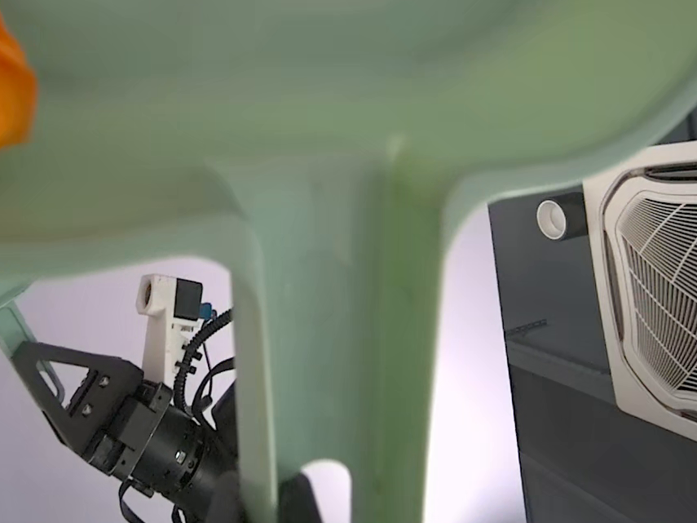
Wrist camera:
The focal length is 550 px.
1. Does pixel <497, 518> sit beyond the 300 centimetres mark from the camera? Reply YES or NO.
NO
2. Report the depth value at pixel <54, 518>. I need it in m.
0.766 metres
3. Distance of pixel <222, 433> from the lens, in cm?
45.2 centimetres
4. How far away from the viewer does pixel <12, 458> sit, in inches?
28.8 inches
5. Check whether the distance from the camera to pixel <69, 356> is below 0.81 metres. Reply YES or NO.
YES
